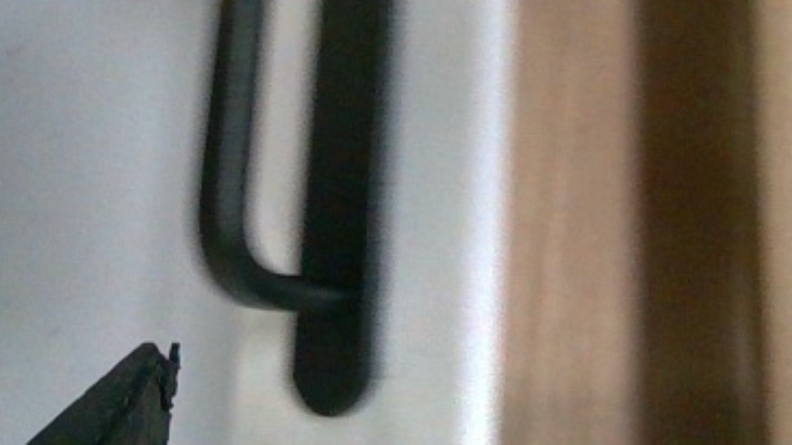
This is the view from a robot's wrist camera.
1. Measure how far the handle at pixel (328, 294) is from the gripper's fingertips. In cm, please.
7.3 cm.
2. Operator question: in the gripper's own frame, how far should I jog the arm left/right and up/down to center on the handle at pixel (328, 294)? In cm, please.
2.6 cm to the left, 3.8 cm down.
